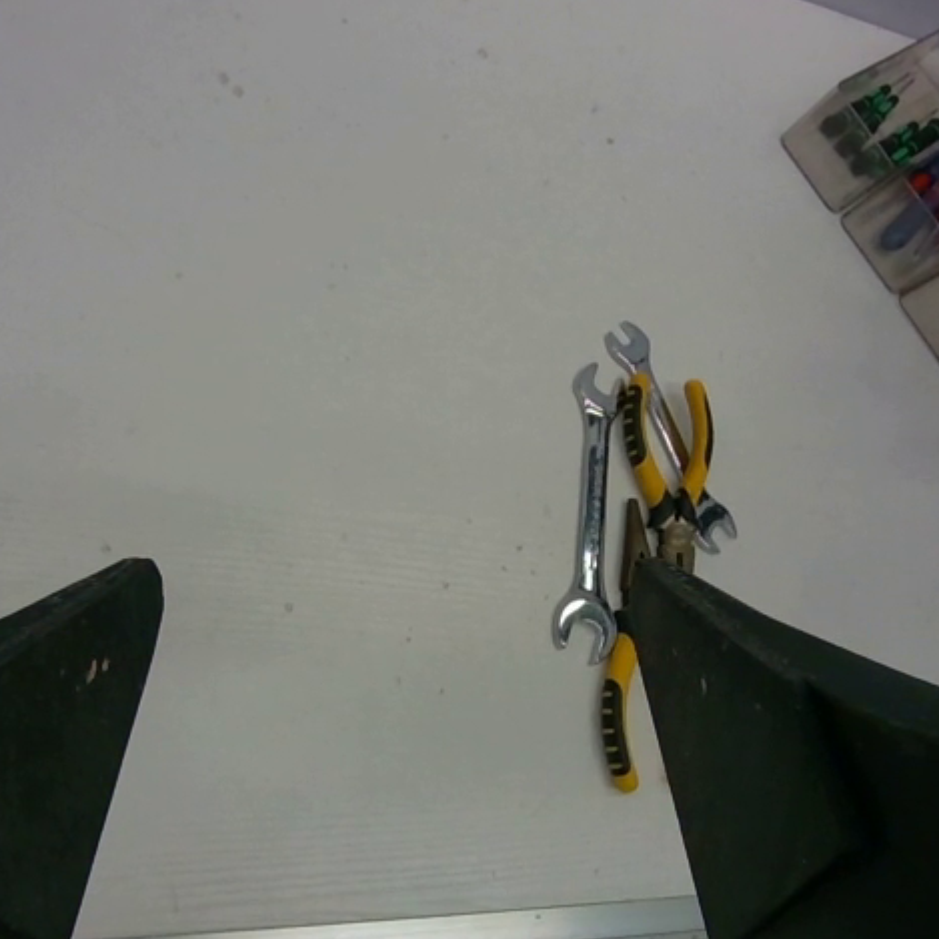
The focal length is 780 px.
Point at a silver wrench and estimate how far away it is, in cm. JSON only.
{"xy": [585, 603], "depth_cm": 44.4}
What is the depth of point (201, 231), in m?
0.432
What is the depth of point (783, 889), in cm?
8.7
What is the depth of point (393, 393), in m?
0.444
